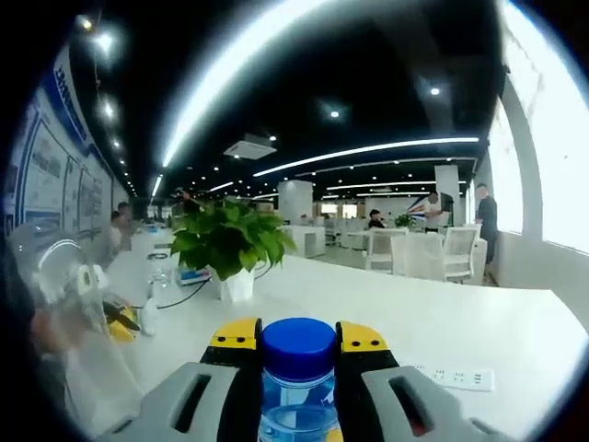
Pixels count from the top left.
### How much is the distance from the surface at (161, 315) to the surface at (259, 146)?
Approximately 13 feet.

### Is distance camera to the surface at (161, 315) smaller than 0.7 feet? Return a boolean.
False

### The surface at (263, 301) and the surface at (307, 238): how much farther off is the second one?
My estimate is 13 feet.

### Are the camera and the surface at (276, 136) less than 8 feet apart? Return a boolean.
False

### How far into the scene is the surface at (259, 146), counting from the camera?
Its depth is about 12 feet.

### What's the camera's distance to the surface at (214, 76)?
The surface at (214, 76) sits about 6 feet away.

